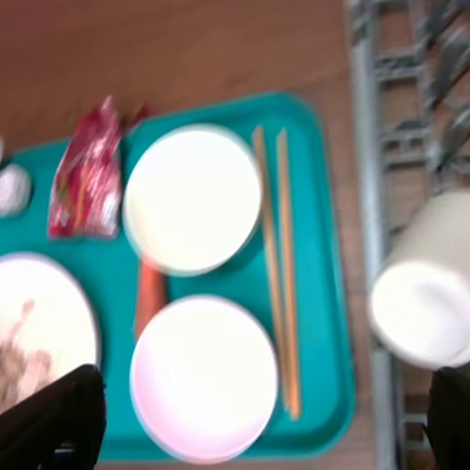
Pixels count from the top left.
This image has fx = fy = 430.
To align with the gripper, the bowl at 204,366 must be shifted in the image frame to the right.
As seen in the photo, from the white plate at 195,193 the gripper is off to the right.
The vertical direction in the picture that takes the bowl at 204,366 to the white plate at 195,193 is up.
